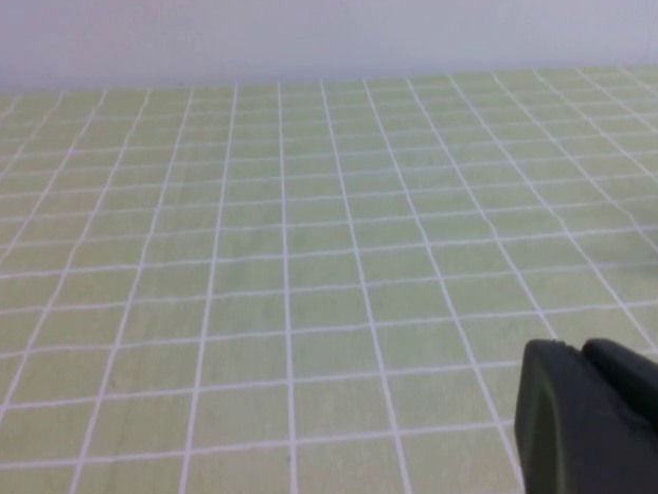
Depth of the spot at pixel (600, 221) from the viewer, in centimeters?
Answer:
47.1
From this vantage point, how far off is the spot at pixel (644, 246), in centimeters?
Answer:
43.7
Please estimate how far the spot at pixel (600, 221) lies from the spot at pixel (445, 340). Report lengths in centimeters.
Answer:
18.4
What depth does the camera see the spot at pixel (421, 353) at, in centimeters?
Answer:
35.5
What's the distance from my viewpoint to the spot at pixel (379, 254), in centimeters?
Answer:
44.4
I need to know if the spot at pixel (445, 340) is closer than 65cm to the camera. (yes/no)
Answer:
Yes
